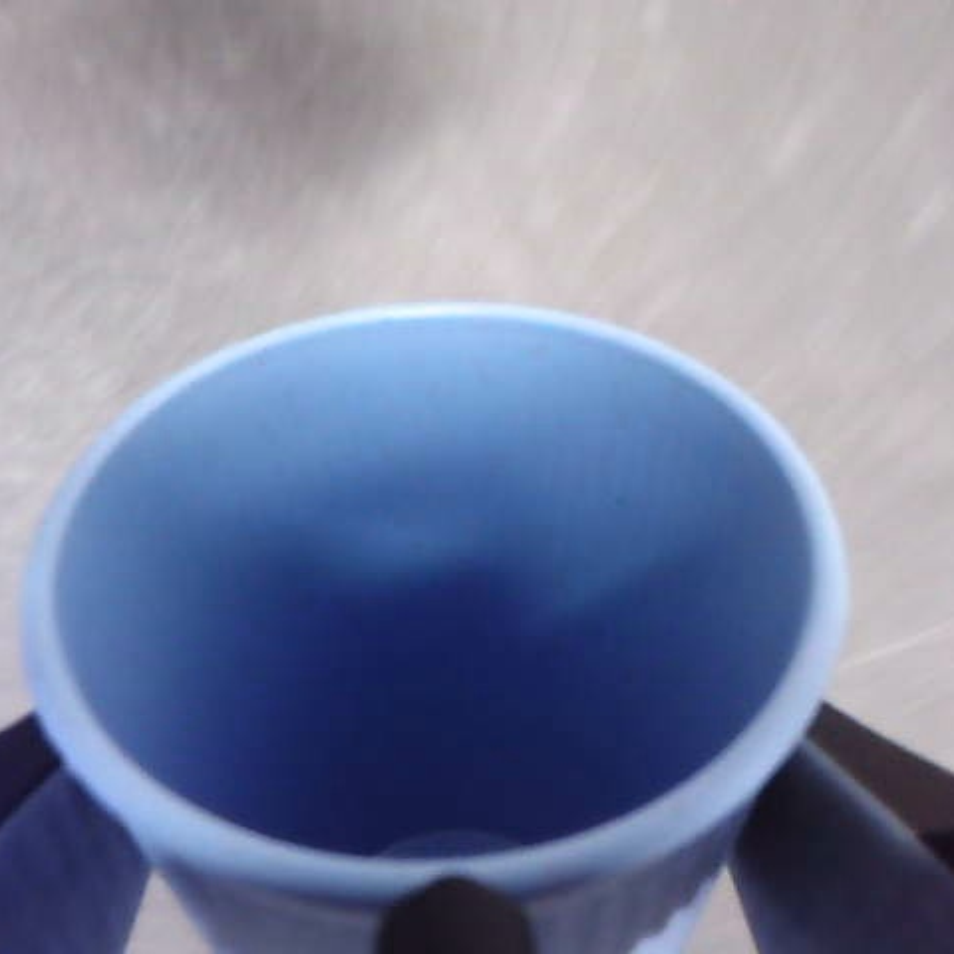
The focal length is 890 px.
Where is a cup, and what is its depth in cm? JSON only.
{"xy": [418, 595], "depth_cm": 13.2}
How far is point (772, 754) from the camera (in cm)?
6.6
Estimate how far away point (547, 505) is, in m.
0.120
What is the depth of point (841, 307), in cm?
34.7
